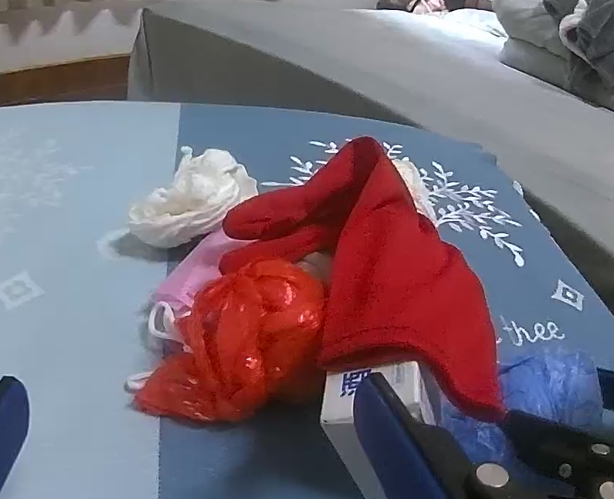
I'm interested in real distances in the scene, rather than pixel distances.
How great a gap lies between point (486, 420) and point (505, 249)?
209mm

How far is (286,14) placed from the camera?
1.373 m

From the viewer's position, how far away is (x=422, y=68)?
40.69 inches

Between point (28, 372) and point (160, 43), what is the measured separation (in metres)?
1.464

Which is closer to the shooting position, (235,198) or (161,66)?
(235,198)

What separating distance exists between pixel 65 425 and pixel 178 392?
4.8 cm

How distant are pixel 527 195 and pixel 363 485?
0.579 metres

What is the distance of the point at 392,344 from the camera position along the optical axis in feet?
0.470

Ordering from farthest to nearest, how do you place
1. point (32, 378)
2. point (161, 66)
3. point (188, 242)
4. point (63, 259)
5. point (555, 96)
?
point (161, 66) > point (555, 96) > point (188, 242) > point (63, 259) > point (32, 378)

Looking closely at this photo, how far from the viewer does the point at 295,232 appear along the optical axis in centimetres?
20.9

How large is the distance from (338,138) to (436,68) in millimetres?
776

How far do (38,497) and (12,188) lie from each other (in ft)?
0.757

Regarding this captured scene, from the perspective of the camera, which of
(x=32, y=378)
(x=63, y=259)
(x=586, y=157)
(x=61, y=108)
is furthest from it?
(x=586, y=157)

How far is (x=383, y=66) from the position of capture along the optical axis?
95.0 cm

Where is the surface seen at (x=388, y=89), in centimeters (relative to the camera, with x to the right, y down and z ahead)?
(16.4, -29.5, 84.7)

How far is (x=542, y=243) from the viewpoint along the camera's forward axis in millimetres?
350

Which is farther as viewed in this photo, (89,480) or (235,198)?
(235,198)

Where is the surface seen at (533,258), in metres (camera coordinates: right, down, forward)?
(0.172, 0.006, 0.328)

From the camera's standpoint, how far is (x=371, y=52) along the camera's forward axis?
1058 millimetres

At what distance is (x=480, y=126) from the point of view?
0.740m

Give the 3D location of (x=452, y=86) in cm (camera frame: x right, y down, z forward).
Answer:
(31.8, -33.0, 92.1)

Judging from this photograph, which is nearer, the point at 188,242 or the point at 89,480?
the point at 89,480

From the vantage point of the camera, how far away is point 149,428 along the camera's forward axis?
6.58 inches
